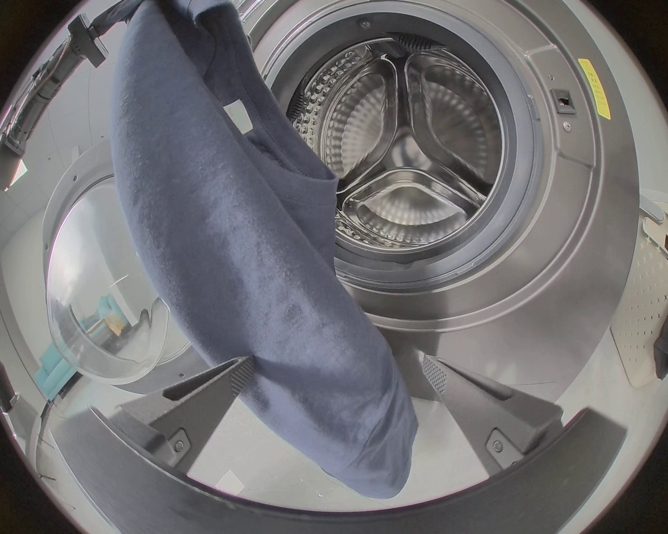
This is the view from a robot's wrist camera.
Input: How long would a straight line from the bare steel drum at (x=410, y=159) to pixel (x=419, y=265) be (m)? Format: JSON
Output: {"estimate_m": 0.309}
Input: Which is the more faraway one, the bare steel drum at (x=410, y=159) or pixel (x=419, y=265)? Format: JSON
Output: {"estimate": "bare steel drum at (x=410, y=159)"}
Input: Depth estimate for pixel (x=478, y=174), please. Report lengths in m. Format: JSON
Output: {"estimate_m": 0.298}
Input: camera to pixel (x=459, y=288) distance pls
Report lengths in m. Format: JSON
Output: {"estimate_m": 0.168}
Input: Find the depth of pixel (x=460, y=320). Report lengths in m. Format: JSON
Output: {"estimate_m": 0.182}
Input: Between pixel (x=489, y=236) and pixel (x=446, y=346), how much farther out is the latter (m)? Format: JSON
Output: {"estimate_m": 0.076}
